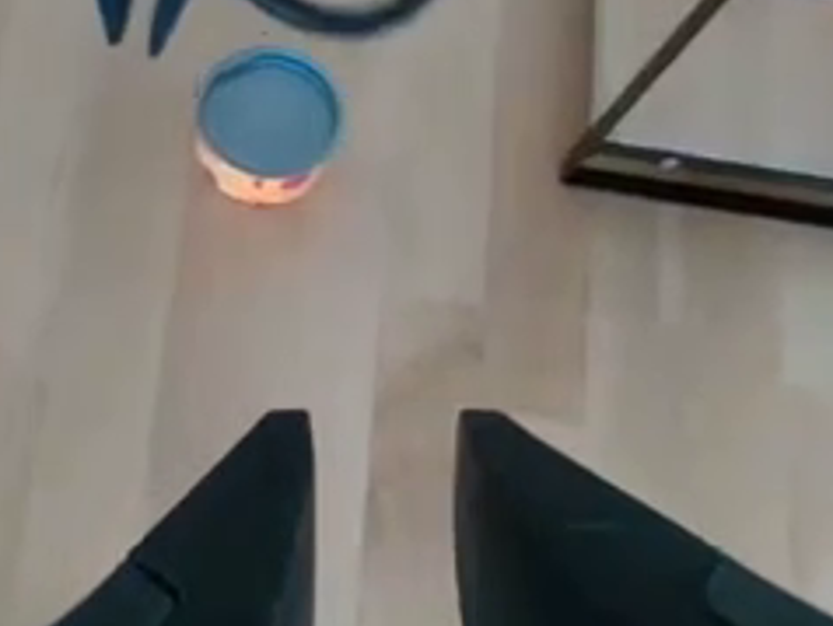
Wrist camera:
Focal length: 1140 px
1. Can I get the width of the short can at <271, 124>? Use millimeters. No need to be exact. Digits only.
64
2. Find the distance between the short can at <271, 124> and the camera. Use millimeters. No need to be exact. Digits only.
501
